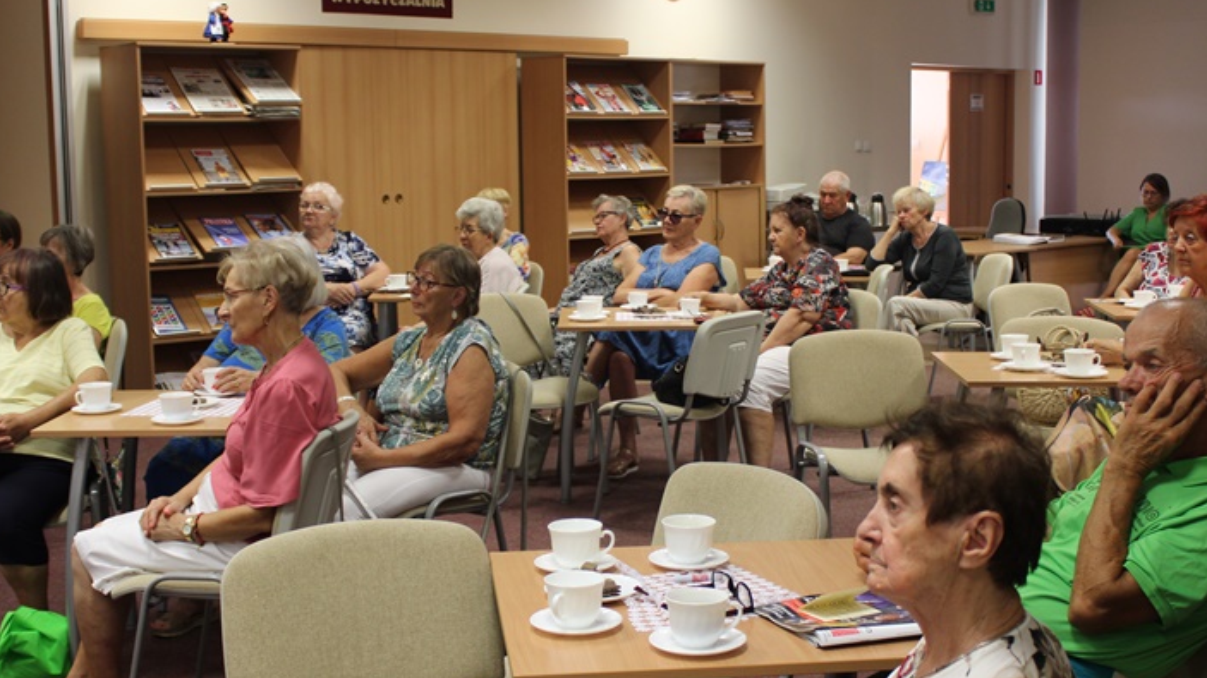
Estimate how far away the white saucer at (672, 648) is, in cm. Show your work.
Opposite edges: (648, 642), (747, 640)
Physical span ≈ 16.5 cm
Apparent span = sqrt((747 - 648)^2 + (642 - 640)^2) = 99 px
Focal length ≈ 1480 px
Depth = focal length * physical span / apparent span = 1480 * 16.5 / 99 = 246.7 cm
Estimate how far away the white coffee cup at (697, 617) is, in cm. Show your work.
Opposite edges: (666, 606), (729, 606)
Physical span ≈ 10.5 cm
Apparent span = 729 - 666 = 63 px
Depth = focal length * physical span / apparent span = 1480 * 10.5 / 63 = 246.7 cm
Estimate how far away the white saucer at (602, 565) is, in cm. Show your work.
Opposite edges: (533, 561), (619, 561)
Physical span ≈ 17.1 cm
Apparent span = 619 - 533 = 86 px
Depth = focal length * physical span / apparent span = 1480 * 17.1 / 86 = 294.3 cm
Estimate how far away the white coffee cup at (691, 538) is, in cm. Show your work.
Opposite edges: (661, 523), (715, 523)
Physical span ≈ 10.8 cm
Apparent span = 715 - 661 = 54 px
Depth = focal length * physical span / apparent span = 1480 * 10.8 / 54 = 296.0 cm
